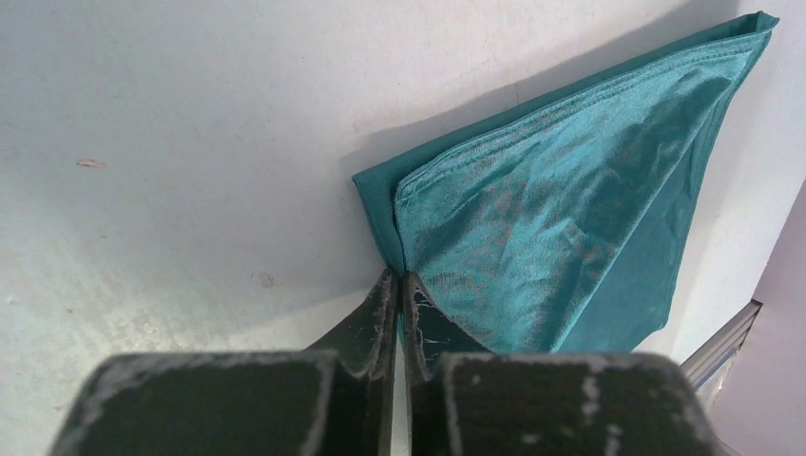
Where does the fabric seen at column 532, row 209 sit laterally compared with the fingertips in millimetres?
59 right
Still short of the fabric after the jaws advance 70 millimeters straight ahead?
no
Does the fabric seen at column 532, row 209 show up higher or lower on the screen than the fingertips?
higher
